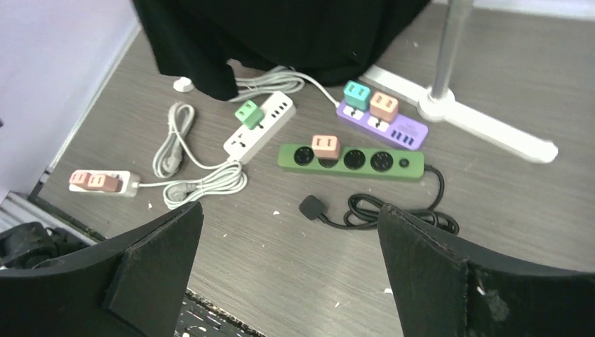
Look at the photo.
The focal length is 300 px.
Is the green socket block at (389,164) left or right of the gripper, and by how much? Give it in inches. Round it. Close to 6 in right.
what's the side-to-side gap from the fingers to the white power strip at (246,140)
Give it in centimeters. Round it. It comes to 9 cm left.
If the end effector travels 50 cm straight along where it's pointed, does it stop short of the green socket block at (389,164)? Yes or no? No
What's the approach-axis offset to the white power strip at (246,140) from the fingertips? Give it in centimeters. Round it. It's 34 cm.
